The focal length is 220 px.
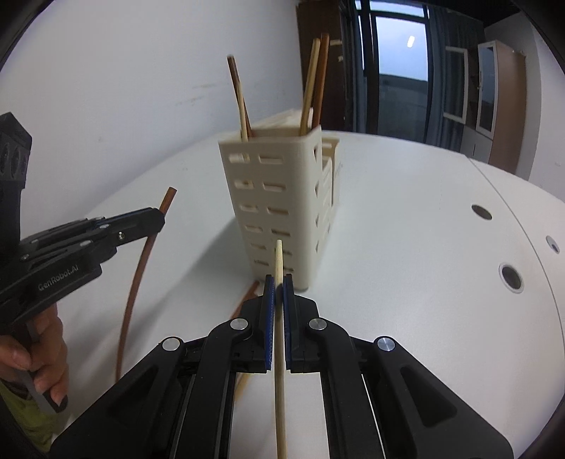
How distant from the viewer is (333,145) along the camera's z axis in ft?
0.976

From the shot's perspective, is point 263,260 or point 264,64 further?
point 264,64

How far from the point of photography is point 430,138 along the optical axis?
2.324 metres

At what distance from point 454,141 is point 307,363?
3325 millimetres

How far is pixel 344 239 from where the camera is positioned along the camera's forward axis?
309 millimetres

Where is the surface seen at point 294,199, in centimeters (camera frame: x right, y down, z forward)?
(1.0, -2.8, 18.4)

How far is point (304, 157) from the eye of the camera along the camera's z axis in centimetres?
16.2

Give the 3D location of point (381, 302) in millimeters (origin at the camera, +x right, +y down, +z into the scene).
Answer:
(115, 80, 224)

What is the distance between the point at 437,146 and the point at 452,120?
480mm

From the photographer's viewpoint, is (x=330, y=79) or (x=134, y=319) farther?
(x=330, y=79)

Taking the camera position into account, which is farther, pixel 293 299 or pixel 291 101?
pixel 291 101

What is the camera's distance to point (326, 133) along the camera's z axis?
807mm

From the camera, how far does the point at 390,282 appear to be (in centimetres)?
24.3

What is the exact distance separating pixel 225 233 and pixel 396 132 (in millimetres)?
3297

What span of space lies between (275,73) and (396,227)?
1689 mm

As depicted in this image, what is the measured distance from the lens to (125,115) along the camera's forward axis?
1.867 ft

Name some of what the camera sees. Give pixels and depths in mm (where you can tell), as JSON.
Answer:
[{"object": "pale chopstick", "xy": [279, 353]}, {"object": "cream slotted holder", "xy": [278, 197], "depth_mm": 188}]

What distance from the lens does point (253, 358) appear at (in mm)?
70
